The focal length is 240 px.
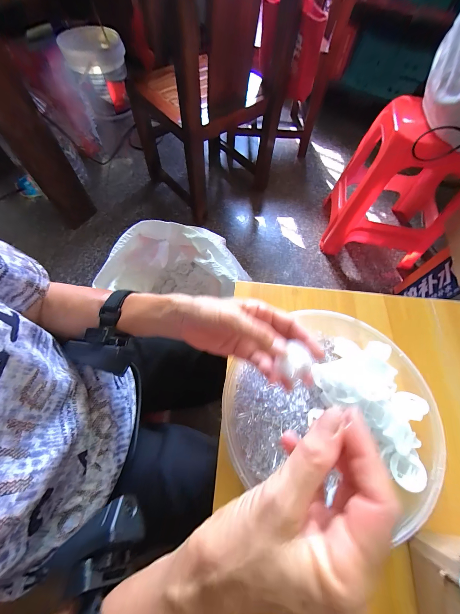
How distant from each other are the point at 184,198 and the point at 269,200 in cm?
40.8

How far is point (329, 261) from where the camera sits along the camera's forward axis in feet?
3.499

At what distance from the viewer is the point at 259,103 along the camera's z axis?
0.835m

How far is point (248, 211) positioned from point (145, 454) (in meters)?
1.075

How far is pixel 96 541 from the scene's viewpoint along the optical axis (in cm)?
17.9

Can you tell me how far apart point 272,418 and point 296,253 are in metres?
0.898

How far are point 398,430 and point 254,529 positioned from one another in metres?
0.207

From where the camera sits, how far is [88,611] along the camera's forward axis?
0.527 feet

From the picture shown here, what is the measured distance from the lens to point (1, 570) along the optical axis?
178 mm

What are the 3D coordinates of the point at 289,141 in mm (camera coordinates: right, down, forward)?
(309, -863, 1274)

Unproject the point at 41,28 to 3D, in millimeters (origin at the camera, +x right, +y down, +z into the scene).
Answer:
(-1138, -1675, 1474)

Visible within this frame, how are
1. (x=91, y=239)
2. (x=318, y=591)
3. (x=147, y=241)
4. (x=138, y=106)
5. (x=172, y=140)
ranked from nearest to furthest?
(x=318, y=591)
(x=147, y=241)
(x=138, y=106)
(x=91, y=239)
(x=172, y=140)

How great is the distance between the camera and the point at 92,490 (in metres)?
0.291

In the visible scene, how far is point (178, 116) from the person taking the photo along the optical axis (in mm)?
764

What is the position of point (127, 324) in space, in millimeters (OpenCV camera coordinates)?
(-121, 20, 287)

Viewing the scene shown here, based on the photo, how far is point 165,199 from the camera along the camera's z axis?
1.154 metres

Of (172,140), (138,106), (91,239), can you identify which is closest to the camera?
(138,106)

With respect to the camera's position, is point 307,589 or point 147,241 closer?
point 307,589

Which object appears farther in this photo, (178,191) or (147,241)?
(178,191)

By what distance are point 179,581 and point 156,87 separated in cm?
121.7

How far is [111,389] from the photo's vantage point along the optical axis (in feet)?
1.132

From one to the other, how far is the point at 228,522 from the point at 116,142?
5.636ft

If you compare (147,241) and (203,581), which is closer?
(203,581)
